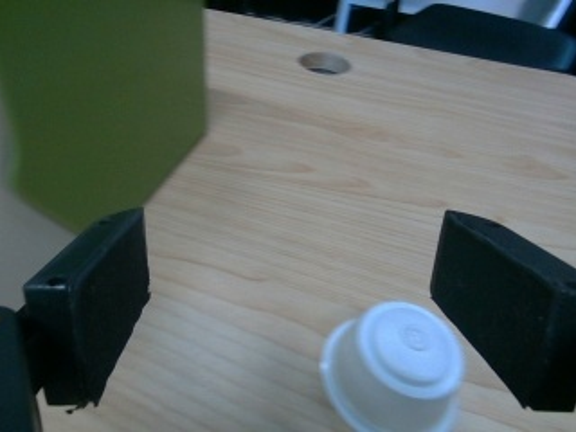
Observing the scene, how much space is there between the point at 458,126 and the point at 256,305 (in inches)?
8.95

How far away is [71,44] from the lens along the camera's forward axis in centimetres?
12.9

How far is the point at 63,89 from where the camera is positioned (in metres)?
0.132

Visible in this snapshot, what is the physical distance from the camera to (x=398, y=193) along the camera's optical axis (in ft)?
0.820

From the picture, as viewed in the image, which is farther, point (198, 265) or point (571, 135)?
point (571, 135)

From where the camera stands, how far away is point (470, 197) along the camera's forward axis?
0.255m

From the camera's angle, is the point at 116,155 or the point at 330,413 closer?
the point at 330,413

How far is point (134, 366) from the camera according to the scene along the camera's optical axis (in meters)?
0.153

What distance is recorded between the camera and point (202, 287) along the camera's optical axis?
0.183 meters

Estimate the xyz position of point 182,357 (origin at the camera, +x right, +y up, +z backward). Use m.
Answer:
(-0.044, -0.058, -0.158)

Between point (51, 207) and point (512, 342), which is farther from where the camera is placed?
point (51, 207)

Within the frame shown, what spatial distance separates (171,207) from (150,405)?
0.107 meters

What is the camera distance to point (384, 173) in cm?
26.2

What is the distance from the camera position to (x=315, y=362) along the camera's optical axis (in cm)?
16.5

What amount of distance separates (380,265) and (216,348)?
0.308 feet

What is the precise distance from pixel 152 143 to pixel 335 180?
0.375 feet

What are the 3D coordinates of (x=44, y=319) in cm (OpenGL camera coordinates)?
(-3.9, -1.7, -5.9)

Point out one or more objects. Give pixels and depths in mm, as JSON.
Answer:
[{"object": "white capsule", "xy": [395, 366], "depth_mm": 136}]
